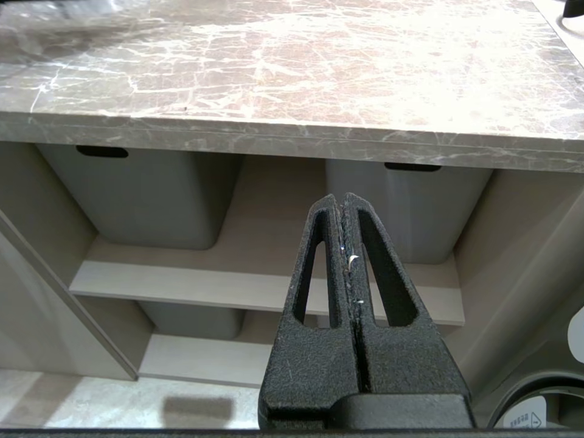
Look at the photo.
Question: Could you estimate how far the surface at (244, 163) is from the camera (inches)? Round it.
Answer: Estimated at 36 inches.

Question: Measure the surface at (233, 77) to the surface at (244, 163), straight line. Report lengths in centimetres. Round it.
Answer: It comes to 52 centimetres.

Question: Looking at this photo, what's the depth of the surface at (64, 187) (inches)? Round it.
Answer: Roughly 26 inches.

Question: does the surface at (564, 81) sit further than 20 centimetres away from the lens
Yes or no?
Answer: yes

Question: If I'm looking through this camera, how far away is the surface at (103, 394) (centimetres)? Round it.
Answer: Maybe 99 centimetres.

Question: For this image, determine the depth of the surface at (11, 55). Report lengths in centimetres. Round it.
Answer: Maybe 43 centimetres.

